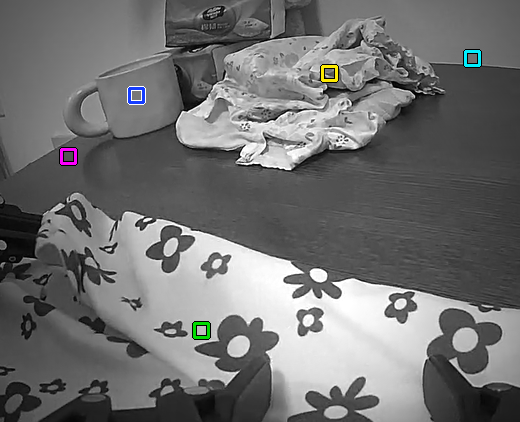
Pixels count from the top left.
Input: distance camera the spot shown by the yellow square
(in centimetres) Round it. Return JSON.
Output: {"value_cm": 41}
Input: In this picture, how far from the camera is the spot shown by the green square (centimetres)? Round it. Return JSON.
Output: {"value_cm": 20}
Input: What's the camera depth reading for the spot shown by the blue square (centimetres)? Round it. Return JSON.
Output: {"value_cm": 52}
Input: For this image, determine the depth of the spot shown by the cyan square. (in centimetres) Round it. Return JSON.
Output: {"value_cm": 60}
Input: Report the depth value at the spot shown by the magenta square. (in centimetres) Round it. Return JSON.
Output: {"value_cm": 54}
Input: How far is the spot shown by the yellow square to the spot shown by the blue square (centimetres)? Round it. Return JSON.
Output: {"value_cm": 23}
